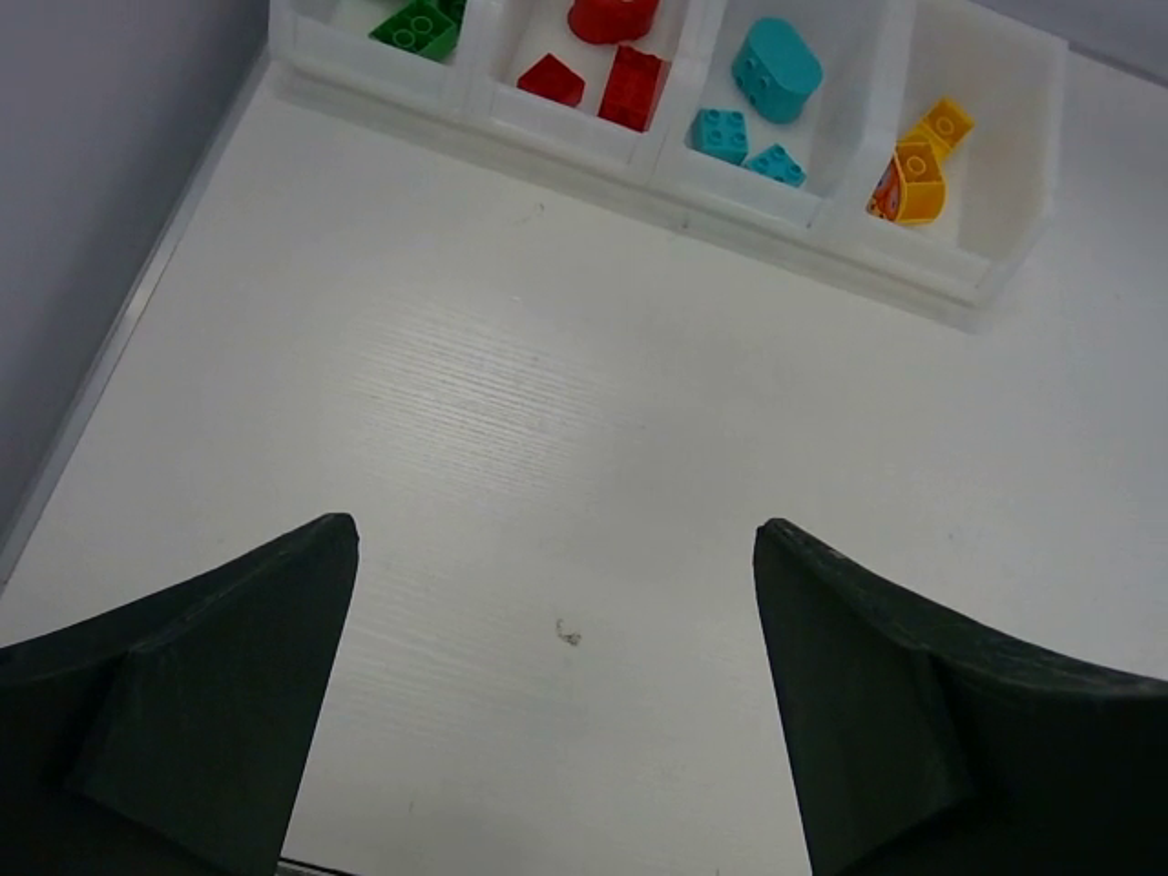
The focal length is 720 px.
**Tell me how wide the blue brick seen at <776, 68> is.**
5.7 centimetres

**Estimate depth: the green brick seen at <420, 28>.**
45.5 centimetres

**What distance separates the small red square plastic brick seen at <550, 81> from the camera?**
45.0 centimetres

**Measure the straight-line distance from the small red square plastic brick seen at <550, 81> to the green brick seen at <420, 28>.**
9.2 centimetres

